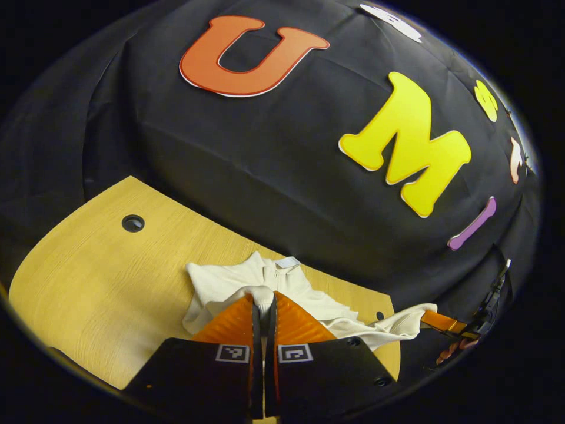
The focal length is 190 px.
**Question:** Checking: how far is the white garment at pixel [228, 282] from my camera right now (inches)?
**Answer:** 12.8 in.

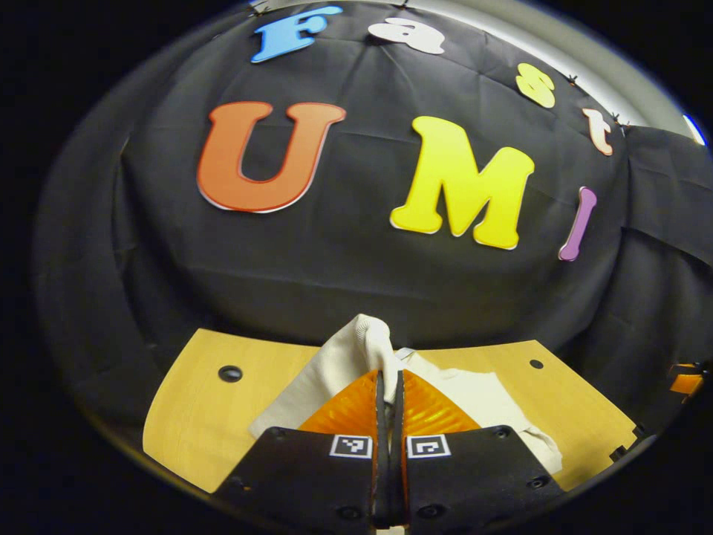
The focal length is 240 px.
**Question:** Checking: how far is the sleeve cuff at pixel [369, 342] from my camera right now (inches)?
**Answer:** 5.7 in.

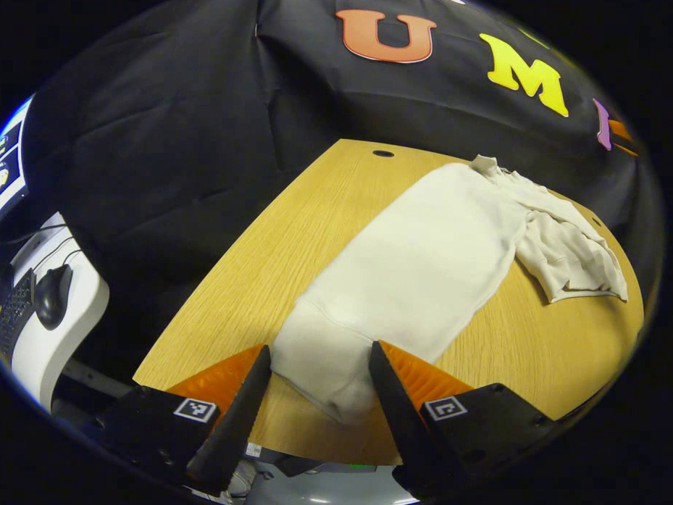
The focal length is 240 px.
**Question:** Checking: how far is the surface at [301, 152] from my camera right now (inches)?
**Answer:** 28.0 in.

